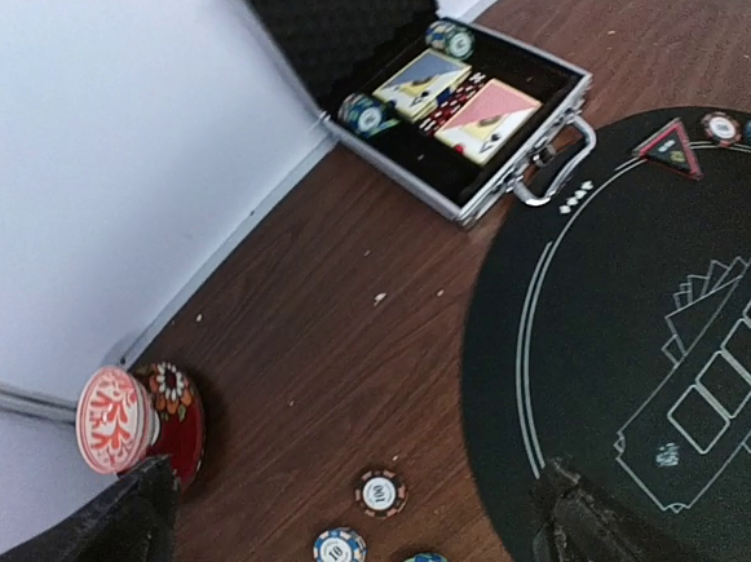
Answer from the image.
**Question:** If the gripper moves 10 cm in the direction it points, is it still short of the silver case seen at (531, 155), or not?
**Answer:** Yep.

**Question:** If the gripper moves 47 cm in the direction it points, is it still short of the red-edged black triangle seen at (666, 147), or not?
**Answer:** Nope.

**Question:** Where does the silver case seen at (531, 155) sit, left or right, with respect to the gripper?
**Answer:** The silver case seen at (531, 155)? right.

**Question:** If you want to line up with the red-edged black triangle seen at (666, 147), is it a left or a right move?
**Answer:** Right, no doubt.

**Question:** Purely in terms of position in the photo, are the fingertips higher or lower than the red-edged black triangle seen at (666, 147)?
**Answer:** In the photo, the fingertips appear lower than the red-edged black triangle seen at (666, 147).

